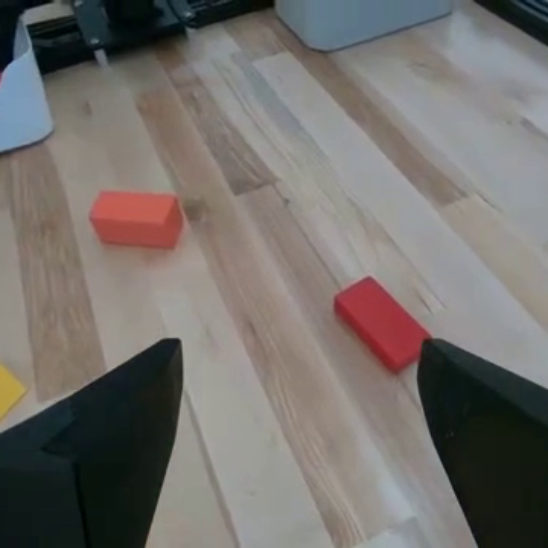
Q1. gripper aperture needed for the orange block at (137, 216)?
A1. 1.6in

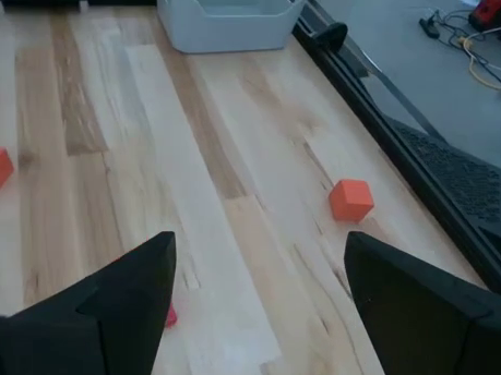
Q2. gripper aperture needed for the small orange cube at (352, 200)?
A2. 1.7in

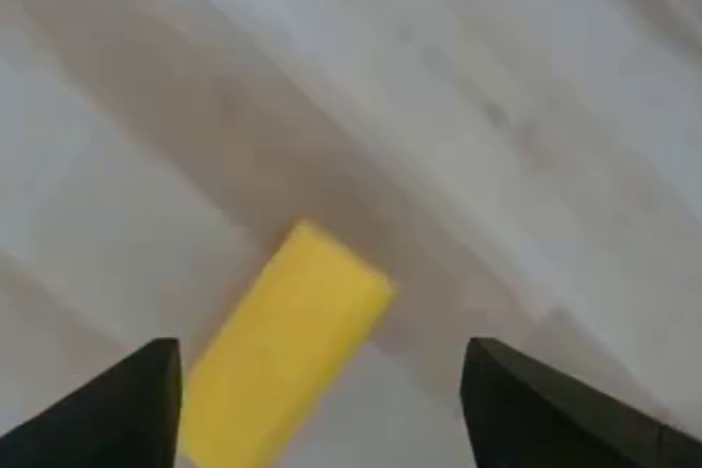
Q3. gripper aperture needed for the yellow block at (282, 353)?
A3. 1.1in

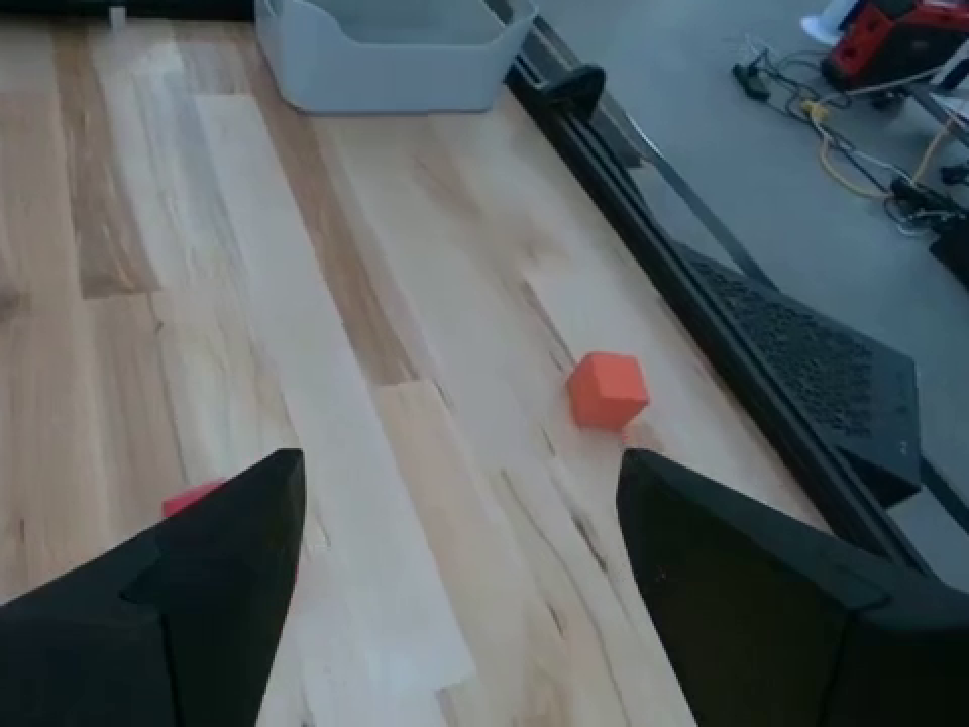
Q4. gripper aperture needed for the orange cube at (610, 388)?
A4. 1.6in

